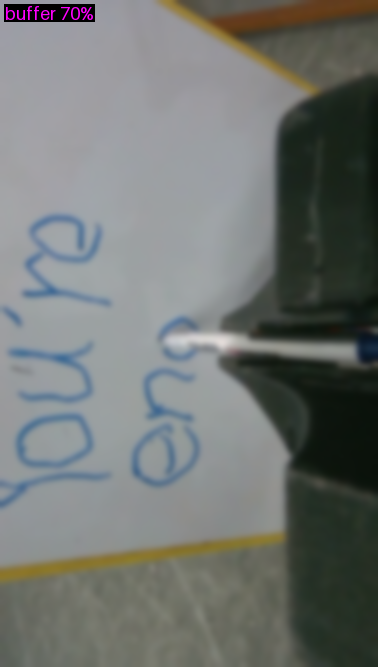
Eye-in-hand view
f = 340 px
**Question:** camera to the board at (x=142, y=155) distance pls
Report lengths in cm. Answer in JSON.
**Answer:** {"value_cm": 20.8}

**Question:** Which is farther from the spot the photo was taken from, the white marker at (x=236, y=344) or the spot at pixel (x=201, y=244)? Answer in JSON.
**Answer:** {"value": "spot at pixel (x=201, y=244)"}

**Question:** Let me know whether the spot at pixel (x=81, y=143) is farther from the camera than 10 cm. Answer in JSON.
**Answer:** {"value": true}

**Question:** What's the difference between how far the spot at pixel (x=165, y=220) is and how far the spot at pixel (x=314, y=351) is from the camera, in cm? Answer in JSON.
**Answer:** {"value_cm": 11.1}

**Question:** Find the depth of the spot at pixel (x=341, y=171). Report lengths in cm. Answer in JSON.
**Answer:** {"value_cm": 3.2}

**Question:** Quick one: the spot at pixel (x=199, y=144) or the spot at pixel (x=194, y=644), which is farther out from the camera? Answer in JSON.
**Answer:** {"value": "spot at pixel (x=194, y=644)"}

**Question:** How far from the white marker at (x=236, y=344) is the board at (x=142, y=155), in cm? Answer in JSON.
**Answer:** {"value_cm": 14.0}

